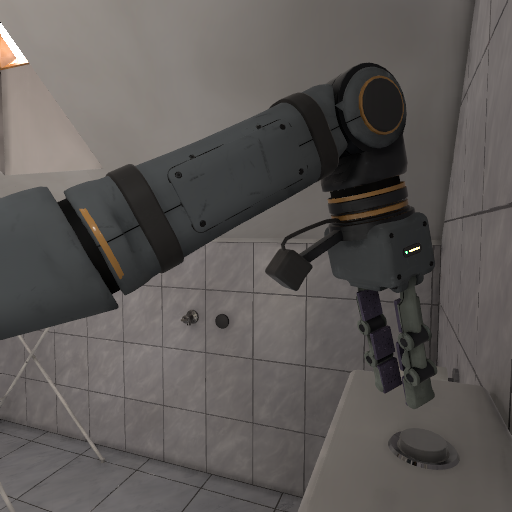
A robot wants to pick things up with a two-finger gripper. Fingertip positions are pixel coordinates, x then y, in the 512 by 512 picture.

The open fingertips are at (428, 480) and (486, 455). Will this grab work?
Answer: No

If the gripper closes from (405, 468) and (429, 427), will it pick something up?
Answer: Yes

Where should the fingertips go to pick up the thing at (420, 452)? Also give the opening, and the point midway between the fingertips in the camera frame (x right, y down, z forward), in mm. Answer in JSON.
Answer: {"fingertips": [[387, 439], [461, 455]], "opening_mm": 62, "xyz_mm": [152, 174, 348]}

